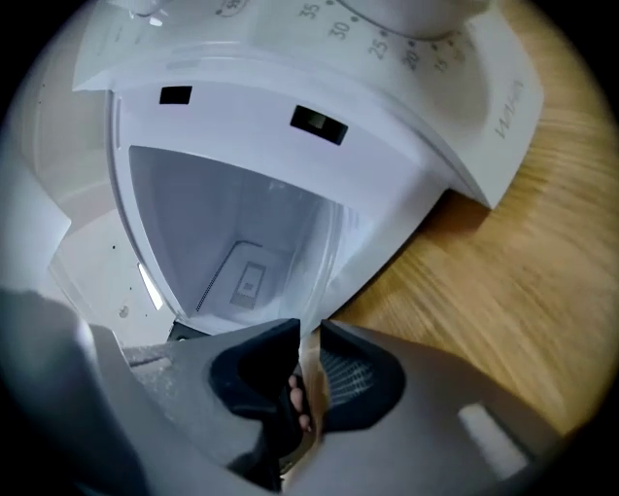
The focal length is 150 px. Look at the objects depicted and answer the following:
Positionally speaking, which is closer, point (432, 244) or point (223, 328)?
point (432, 244)

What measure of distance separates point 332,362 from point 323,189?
0.113 meters

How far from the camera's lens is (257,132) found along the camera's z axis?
0.176 ft

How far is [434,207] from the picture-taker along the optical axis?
8.6cm

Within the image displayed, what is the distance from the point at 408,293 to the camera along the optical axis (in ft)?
0.303

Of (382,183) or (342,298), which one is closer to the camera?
(382,183)

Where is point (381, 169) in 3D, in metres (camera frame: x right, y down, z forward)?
(0.035, -0.038, 0.061)

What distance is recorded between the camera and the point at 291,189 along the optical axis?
1.013 ft

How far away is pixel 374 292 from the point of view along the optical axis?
0.127 m

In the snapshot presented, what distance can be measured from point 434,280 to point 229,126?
14.2 cm

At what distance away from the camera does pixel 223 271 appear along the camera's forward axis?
0.317 meters

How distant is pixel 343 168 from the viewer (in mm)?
63

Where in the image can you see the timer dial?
(408, 22)

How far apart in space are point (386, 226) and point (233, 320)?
11.95 inches

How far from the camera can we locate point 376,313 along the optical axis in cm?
11.6

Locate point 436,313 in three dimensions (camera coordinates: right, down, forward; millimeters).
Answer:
(76, 40, 67)

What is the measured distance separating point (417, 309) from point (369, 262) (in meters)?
0.047

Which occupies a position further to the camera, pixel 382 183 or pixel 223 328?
pixel 223 328
